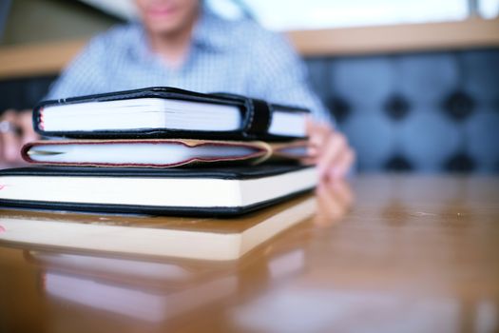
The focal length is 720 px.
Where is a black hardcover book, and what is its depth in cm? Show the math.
Pixel: (170, 117)
Opposite edges: (33, 113), (305, 117)
Apparent size = √((305 − 33)² + (117 − 113)²) = 272 px
Actual size ≈ 21.6 cm
Depth = focal length × actual size / apparent size = 720 × 21.6 / 272 = 57.2 cm
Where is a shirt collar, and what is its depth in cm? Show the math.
Pixel: (200, 35)
Opposite edges: (131, 43), (226, 29)
Apparent size = √((226 − 131)² + (43 − 29)²) = 96 px
Actual size ≈ 15.7 cm
Depth = focal length × actual size / apparent size = 720 × 15.7 / 96 = 117.8 cm
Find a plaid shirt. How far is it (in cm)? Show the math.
Pixel: (201, 68)
Opposite edges: (71, 62), (305, 68)
Apparent size = √((305 − 71)² + (68 − 62)²) = 234 px
Actual size ≈ 37.9 cm
Depth = focal length × actual size / apparent size = 720 × 37.9 / 234 = 116.6 cm
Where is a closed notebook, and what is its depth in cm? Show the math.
Pixel: (161, 153)
Opposite edges: (21, 153), (306, 150)
Apparent size = √((306 − 21)² + (153 − 150)²) = 285 px
Actual size ≈ 22.8 cm
Depth = focal length × actual size / apparent size = 720 × 22.8 / 285 = 57.6 cm
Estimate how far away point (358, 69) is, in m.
1.14
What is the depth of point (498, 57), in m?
1.07
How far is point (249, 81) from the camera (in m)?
1.14
